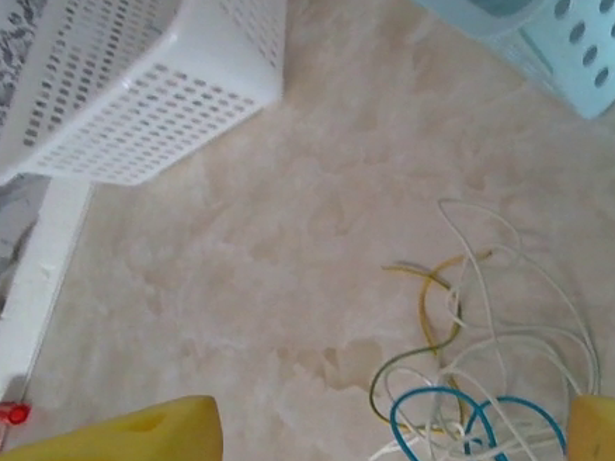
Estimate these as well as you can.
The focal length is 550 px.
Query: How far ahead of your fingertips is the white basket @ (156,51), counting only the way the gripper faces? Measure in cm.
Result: Something like 24.9 cm.
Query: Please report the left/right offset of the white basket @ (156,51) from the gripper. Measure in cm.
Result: Should be 13.1 cm left.
